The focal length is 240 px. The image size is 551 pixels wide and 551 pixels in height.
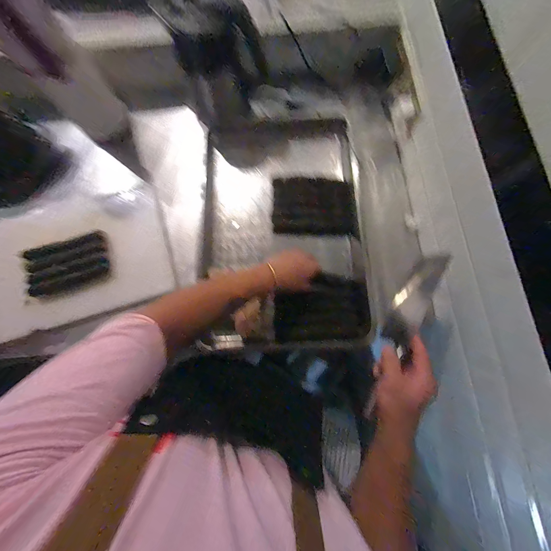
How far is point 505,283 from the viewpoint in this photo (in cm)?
39.6

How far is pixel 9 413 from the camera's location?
0.603 ft

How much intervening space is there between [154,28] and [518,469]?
1.07m

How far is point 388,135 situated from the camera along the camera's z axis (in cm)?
68.3

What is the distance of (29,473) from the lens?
0.16 meters

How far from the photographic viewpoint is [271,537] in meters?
0.18

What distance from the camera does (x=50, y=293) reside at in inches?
21.91

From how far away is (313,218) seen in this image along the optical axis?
0.59m

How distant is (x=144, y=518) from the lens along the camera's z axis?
158mm

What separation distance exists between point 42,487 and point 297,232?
21.67 inches

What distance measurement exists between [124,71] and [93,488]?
2.845 feet

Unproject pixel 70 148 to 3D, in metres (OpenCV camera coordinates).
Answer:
(-0.574, -0.356, 0.663)

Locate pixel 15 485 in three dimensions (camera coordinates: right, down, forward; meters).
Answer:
(-0.163, 0.131, 0.148)

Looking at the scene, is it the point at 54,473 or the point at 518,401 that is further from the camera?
the point at 518,401

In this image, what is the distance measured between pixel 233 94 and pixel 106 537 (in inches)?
32.25

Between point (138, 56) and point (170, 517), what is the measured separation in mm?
895

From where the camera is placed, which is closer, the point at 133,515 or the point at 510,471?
the point at 133,515

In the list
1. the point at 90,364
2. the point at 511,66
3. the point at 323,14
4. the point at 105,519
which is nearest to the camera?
the point at 105,519

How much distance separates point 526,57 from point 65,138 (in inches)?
39.46

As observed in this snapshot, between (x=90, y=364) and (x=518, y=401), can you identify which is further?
(x=518, y=401)

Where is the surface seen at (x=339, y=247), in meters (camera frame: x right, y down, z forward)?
(0.156, -0.068, 0.574)

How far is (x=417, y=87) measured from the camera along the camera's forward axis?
0.54 m

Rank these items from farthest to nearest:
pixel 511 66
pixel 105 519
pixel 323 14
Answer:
pixel 323 14 → pixel 511 66 → pixel 105 519
